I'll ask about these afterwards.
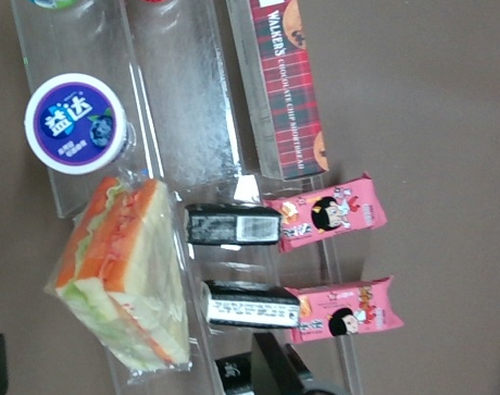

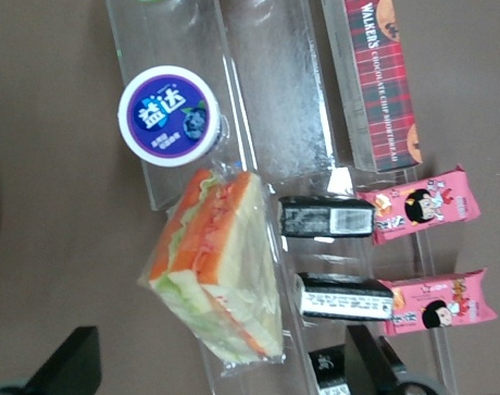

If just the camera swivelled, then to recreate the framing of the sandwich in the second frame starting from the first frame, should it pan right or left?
left
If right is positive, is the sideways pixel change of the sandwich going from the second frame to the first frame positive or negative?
negative
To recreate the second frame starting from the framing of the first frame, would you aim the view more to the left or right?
left
